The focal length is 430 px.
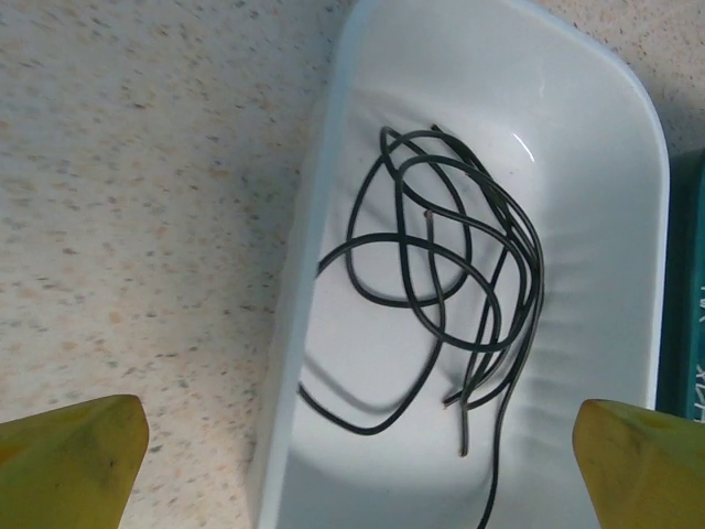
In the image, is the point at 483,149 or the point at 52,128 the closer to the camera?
the point at 52,128

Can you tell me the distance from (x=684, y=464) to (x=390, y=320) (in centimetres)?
14.3

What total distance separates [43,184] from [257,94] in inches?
3.51

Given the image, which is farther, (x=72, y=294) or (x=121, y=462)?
(x=72, y=294)

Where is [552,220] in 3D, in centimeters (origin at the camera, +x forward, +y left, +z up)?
(24.6, -11.5, 2.5)

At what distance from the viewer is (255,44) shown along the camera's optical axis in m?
0.19

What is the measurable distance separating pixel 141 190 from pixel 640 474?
17.3 cm

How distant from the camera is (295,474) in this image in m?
0.18

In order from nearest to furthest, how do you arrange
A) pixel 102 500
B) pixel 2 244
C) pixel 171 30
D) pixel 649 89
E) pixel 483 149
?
pixel 102 500
pixel 2 244
pixel 171 30
pixel 483 149
pixel 649 89

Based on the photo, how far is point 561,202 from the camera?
0.25m

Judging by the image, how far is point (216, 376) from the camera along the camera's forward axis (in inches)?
6.81

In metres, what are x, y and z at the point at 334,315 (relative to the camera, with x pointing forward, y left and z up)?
(0.191, 0.008, -0.023)

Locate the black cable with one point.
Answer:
(441, 287)

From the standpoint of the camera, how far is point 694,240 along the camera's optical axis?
0.650 ft

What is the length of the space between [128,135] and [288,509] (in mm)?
166

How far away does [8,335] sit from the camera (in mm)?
146

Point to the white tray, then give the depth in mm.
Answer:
(617, 132), 214 mm

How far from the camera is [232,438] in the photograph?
17.4 centimetres

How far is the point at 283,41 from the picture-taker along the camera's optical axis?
0.19 meters
